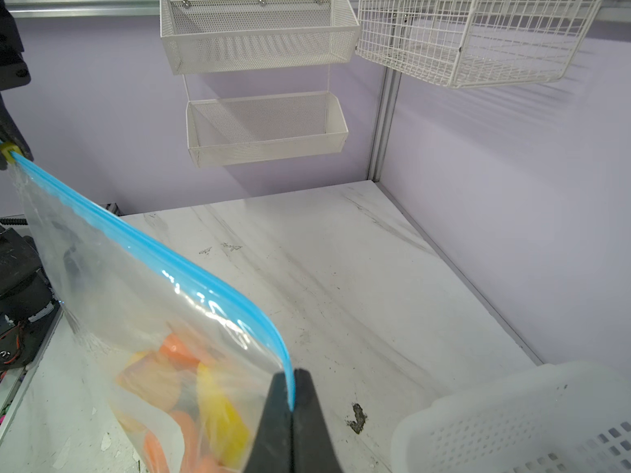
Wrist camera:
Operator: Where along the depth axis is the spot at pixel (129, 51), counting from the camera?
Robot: 50.2 centimeters
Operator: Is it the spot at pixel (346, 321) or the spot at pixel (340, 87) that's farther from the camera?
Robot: the spot at pixel (340, 87)
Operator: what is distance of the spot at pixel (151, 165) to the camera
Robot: 63.5 centimeters
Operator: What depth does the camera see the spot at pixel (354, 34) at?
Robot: 47.1 centimeters
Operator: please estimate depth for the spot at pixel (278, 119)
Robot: 63.4 centimeters
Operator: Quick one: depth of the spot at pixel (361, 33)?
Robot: 46.9 centimeters
